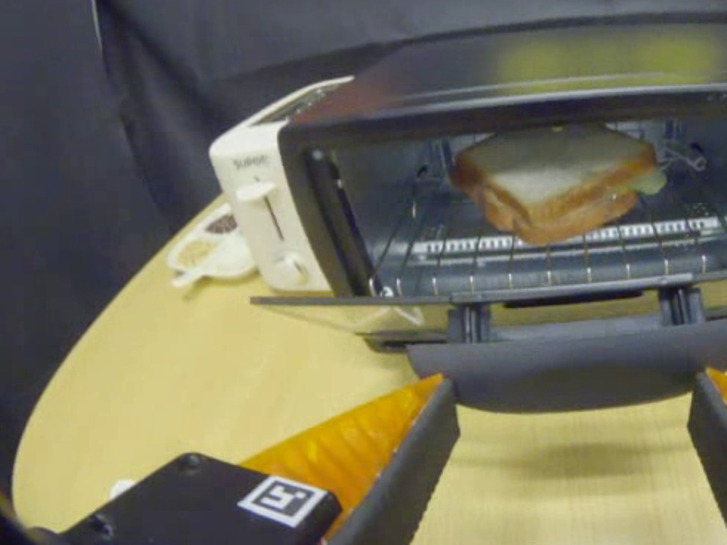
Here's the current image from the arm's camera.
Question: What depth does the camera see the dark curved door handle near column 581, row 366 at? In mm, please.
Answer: It's roughly 136mm from the lens.

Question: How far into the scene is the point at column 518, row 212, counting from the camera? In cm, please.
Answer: Maybe 25.4cm.

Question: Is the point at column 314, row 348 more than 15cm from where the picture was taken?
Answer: yes

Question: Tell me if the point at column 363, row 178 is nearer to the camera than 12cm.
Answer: no

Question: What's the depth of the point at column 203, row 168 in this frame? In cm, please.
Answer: 87.1cm from the camera.

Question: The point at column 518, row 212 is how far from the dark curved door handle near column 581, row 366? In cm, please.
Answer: Around 14.0cm, point to point.

